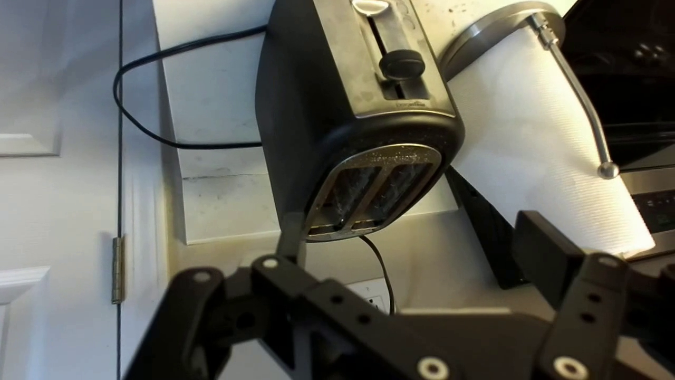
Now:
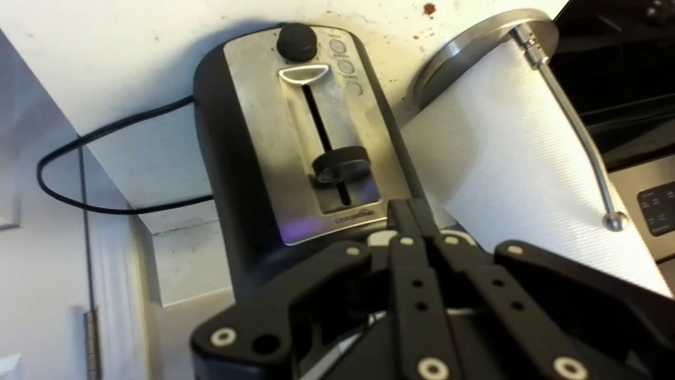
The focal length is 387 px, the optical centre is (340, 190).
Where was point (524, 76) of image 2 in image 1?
[537, 56]
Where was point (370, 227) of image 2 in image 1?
[423, 114]
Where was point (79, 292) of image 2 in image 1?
[109, 220]
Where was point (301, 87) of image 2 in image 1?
[367, 18]
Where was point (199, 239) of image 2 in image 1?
[224, 189]
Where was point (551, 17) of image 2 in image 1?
[561, 14]
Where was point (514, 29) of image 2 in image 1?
[531, 17]
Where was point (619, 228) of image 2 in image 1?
[611, 176]
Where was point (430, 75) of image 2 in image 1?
[455, 51]
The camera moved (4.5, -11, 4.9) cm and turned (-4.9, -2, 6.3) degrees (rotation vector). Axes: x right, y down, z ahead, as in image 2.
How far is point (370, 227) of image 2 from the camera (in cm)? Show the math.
In image 1: (423, 114)
Lens distortion: small
Corrected for the turn = (423, 114) rotated by (4.9, 2, -6.3) degrees = (428, 69)
Disparity in y = 69 - 227 = -158 px
Pixels from centre = 69 - 190 = -121 px
Depth = (focal length * move down - pixels from centre * move ahead) / disparity = (387 * (-11) - (-121) * 4.9) / (-158) = (-4257 - (-592.9)) / (-158) = -3664.1 / (-158) = 23.2 cm
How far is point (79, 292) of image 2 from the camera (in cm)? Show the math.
In image 1: (109, 220)
Lens distortion: small
Corrected for the turn = (109, 220) rotated by (4.9, 2, -6.3) degrees = (131, 210)
Disparity in y = 210 - 292 = -82 px
Pixels from centre = 210 - 190 = 20 px
Depth = (focal length * move down - pixels from centre * move ahead) / disparity = (387 * (-11) - 20 * 4.9) / (-82) = (-4257 - 98) / (-82) = -4355 / (-82) = 53.1 cm
